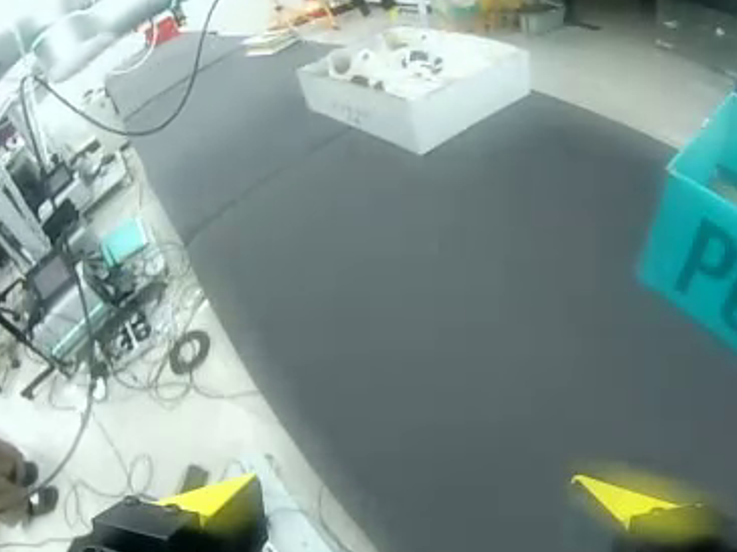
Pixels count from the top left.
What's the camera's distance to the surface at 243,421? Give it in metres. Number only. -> 1.31
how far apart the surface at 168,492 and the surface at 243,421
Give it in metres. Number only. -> 0.38
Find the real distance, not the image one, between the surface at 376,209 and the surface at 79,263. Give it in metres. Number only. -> 1.82
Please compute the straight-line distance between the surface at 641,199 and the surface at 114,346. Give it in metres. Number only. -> 2.02
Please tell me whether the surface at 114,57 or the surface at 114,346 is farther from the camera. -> surface at 114,57
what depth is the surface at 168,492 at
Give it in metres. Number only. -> 1.20
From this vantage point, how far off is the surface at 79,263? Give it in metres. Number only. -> 1.74
